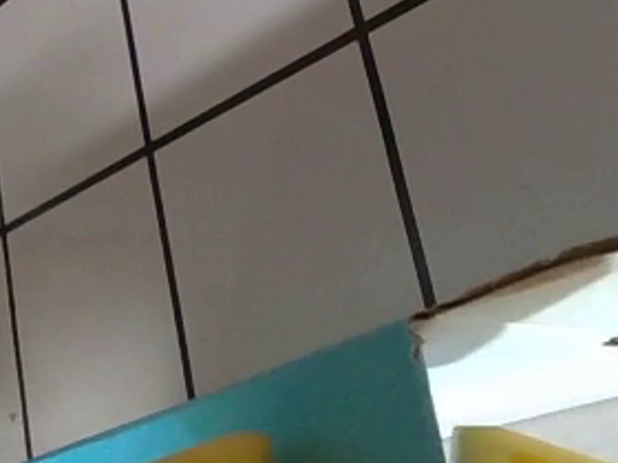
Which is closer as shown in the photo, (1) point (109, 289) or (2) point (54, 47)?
(1) point (109, 289)

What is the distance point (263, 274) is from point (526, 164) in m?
0.095

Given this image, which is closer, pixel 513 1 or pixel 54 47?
pixel 513 1

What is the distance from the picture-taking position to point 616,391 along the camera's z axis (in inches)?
7.87

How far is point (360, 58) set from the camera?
0.253m

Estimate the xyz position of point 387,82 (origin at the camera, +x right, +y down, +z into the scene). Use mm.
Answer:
(23, -43, 247)

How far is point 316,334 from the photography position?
0.262 meters

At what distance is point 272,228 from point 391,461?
18.7 cm

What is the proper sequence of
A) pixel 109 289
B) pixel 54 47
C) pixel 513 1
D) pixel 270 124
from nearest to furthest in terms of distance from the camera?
pixel 513 1 → pixel 270 124 → pixel 109 289 → pixel 54 47

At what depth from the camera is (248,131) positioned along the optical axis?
0.282 meters

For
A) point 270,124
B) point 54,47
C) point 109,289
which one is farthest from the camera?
point 54,47

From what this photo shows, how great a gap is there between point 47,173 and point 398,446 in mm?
294

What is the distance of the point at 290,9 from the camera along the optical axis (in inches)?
10.70

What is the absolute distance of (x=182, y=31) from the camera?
30.5 cm

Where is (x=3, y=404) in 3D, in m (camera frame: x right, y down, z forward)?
(-0.126, 0.071, 0.371)

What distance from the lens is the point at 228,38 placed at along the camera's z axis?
0.289m

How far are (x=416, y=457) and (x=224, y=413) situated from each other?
0.086 ft

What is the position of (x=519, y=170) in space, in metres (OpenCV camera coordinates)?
(0.054, -0.016, 0.219)

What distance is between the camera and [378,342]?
92mm

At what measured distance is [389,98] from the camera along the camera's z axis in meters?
0.246

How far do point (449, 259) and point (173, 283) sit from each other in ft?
0.363

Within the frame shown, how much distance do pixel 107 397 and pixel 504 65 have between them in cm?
19.2
